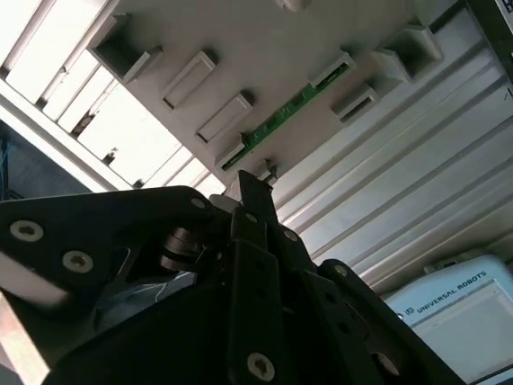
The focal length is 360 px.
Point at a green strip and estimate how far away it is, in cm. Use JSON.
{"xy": [252, 139], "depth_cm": 32.4}
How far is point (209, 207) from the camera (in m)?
0.120
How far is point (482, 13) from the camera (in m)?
0.273
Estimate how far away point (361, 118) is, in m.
0.330
